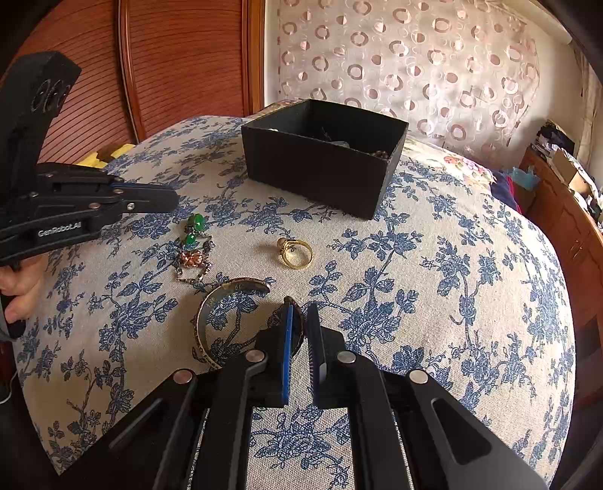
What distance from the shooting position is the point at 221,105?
99.1 cm

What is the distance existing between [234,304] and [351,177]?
11.9 centimetres

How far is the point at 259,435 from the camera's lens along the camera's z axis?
3.41 inches

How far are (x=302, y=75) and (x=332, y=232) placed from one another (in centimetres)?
220.2

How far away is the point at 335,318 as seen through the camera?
0.428 feet

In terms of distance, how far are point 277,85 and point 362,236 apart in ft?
7.69

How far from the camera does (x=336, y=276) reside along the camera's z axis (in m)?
0.15

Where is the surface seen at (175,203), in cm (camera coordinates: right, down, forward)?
(-9.2, -3.7, 15.1)

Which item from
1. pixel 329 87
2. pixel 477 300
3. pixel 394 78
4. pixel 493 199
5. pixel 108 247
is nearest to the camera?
pixel 477 300

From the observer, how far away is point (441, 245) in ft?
0.56

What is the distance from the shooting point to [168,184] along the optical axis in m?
0.22

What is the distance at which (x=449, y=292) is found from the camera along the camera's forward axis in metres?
0.14

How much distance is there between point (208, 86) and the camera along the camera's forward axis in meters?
0.85

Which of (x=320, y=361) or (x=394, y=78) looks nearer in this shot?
(x=320, y=361)

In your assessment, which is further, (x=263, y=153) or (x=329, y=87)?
(x=329, y=87)

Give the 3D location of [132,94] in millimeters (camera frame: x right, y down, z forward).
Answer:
(-621, -590, 531)

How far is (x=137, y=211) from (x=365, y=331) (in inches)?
6.37

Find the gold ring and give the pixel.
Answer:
(296,252)

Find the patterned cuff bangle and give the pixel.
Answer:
[226,320]
